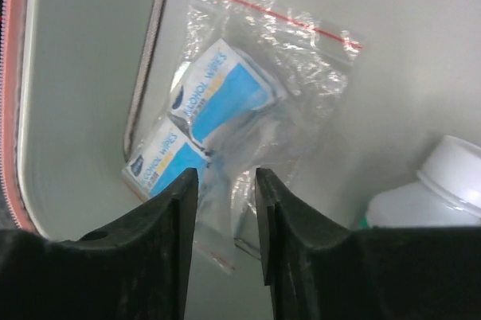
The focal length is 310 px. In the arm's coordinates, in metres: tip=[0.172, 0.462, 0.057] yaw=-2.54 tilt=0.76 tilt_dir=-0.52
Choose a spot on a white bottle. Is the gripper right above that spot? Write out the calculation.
White bottle: at (452, 194)
Going straight down, the gripper lands at: (243, 160)
Error right in the image ≈ 0.090 m
Error up in the image ≈ 0.005 m, ignoring height (the point only appears below the landing spot because of the viewpoint)
Image right, in the arm's axes = (cos(yaw), sin(yaw)) = (cos(-2.54), sin(-2.54)) = (-0.824, -0.566)
Image up, in the arm's axes = (-sin(yaw), cos(yaw)) = (0.566, -0.824)
Move = error right * image right + error up * image up = 0.090 * (-0.824, -0.566) + 0.005 * (0.566, -0.824) = (-0.071, -0.055) m
Target = tip + move = (0.172, 0.462) + (-0.071, -0.055) = (0.101, 0.407) m
Length of the move = sqrt((-0.071)^2 + (-0.055)^2) = 0.090 m
Lined up (within 0.02 m)? 0.090 >= 0.02, so no
